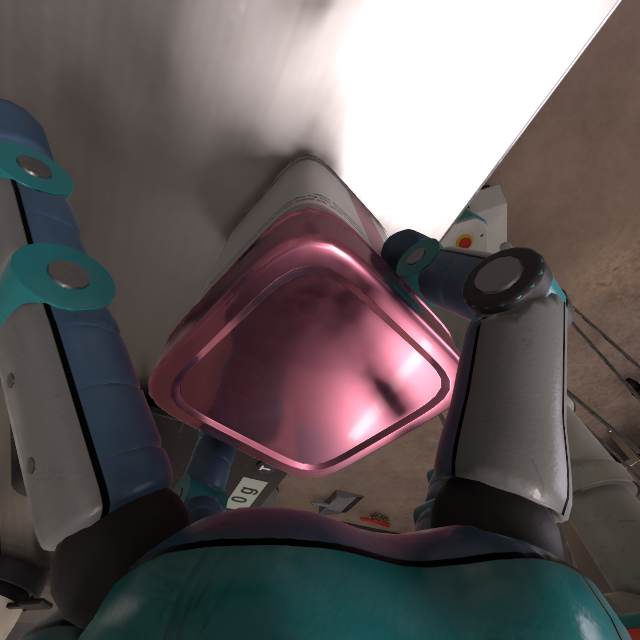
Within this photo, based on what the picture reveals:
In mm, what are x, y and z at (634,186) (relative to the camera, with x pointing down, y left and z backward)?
(-440, -1037, -1075)

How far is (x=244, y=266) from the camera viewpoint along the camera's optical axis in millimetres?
80

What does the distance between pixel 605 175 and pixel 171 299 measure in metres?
1.396

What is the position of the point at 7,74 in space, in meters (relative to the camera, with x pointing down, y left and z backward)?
(-0.107, 0.136, -0.142)

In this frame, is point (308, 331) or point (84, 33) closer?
point (308, 331)

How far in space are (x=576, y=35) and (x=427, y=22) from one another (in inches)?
2.62

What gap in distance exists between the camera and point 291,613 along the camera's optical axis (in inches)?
1.00

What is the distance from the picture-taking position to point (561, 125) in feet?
3.167

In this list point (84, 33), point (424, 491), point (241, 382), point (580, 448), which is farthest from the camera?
point (424, 491)

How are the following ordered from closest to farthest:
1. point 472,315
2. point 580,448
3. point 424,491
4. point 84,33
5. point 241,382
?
point 472,315 → point 241,382 → point 84,33 → point 580,448 → point 424,491

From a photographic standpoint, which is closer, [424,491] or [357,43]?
[357,43]

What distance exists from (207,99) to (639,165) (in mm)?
1444

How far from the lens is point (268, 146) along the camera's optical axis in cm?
16.2

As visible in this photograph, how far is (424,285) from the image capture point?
0.268 feet

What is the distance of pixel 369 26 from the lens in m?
0.138

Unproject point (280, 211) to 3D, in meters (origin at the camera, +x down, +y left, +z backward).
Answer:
(-0.034, 0.012, -0.101)

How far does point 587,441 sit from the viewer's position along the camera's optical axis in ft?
1.741

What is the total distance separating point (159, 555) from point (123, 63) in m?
0.188

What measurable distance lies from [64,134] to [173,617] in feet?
0.670

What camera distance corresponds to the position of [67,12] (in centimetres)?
13.2

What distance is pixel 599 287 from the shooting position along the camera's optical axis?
1.295 meters

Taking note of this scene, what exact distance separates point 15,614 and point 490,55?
73.3 cm

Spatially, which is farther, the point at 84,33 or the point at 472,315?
the point at 84,33
